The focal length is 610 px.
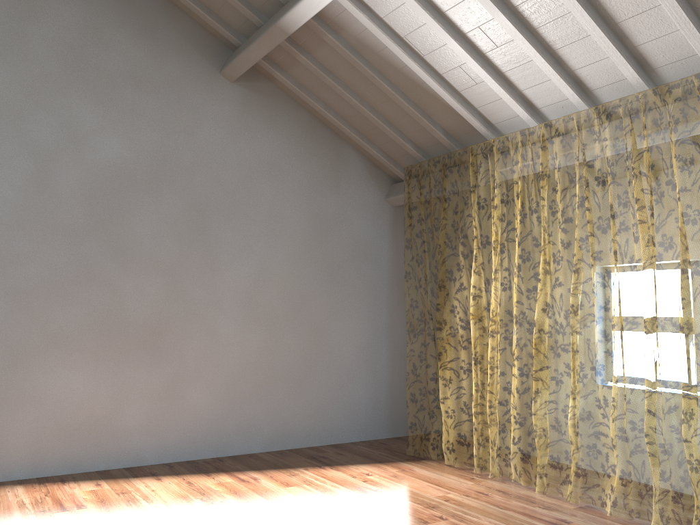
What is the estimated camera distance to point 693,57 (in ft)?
11.5

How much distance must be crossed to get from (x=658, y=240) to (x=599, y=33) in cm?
903

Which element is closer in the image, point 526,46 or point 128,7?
point 526,46

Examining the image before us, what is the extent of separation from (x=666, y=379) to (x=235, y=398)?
29.3 ft

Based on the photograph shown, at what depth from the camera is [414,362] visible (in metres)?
16.1

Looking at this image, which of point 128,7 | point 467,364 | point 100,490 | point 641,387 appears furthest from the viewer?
point 467,364

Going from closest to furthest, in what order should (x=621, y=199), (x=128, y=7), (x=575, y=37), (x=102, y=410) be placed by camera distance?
(x=575, y=37) → (x=102, y=410) → (x=128, y=7) → (x=621, y=199)

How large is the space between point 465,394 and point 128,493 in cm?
1166

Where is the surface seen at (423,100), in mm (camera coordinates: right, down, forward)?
(591, -1300, 4873)

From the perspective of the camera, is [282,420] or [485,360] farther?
[485,360]

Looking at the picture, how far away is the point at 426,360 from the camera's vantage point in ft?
50.8

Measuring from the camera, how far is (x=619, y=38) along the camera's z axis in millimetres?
3594

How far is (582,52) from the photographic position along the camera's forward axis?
380 centimetres

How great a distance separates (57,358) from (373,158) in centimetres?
334

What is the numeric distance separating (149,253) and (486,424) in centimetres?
1924

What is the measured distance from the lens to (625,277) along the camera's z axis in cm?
1203

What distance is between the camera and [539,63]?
3.94m

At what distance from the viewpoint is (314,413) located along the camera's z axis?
5520 mm

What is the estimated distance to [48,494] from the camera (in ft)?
12.7

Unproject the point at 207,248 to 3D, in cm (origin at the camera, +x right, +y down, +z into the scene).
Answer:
(-119, -12, 507)

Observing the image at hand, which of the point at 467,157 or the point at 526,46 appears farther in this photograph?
the point at 467,157

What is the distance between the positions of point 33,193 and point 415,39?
9.69ft

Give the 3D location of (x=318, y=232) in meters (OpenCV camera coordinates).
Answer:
(-0.30, -0.28, 5.67)
